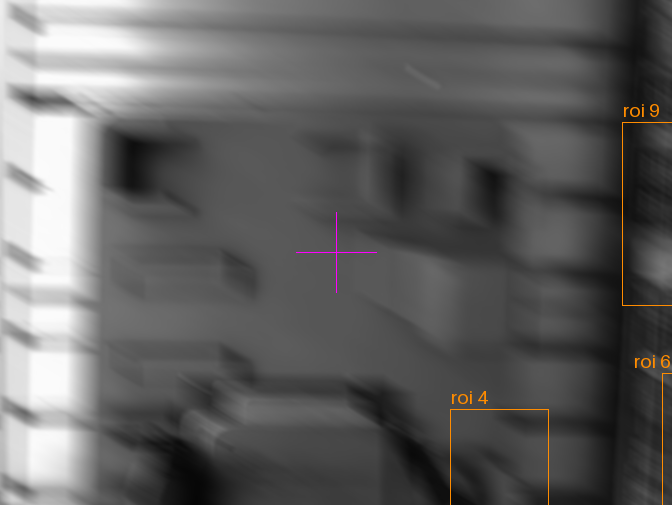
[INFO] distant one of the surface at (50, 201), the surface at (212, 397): the surface at (50, 201)
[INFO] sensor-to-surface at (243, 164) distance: 35.6 centimeters
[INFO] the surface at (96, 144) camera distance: 34.4 centimeters
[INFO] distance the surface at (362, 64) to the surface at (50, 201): 17.3 centimeters
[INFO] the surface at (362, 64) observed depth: 36.9 centimeters
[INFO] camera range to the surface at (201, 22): 35.5 centimeters
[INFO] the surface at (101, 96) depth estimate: 35.1 centimeters
